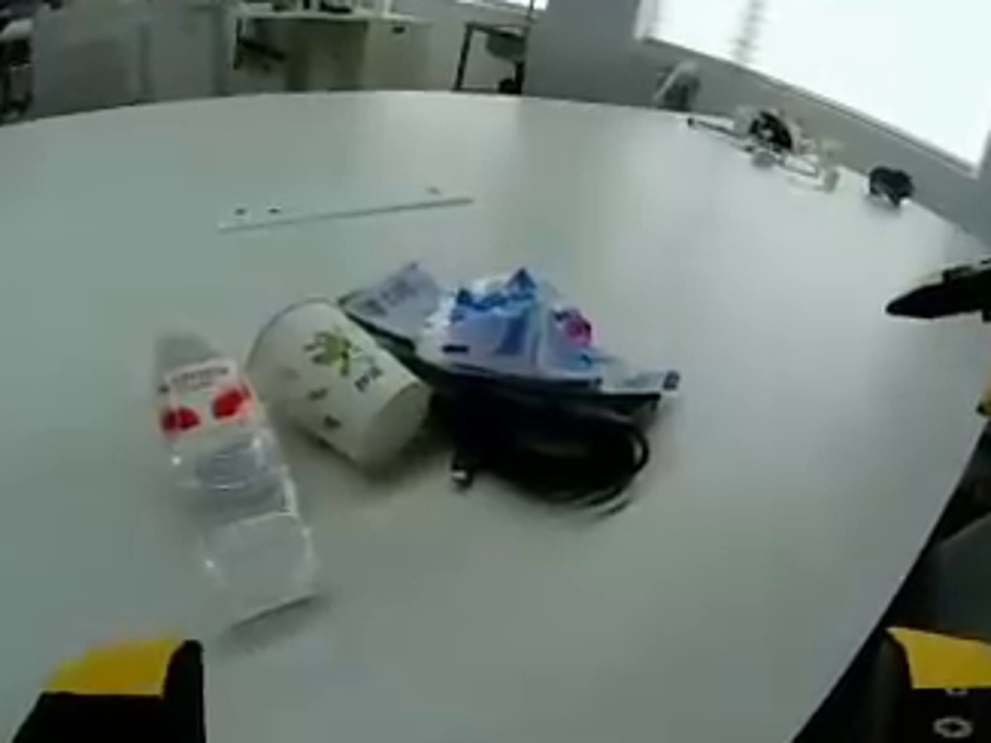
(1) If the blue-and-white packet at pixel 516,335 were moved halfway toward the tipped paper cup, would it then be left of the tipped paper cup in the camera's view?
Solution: no
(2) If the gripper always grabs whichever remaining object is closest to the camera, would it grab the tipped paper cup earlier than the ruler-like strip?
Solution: yes
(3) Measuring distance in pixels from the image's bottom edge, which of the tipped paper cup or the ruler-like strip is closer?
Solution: the tipped paper cup
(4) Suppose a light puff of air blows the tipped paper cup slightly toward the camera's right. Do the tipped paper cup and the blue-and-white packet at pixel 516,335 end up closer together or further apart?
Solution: closer together
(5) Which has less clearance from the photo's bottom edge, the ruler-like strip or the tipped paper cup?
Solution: the tipped paper cup
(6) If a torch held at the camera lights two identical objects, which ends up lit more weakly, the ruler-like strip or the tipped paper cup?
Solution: the ruler-like strip
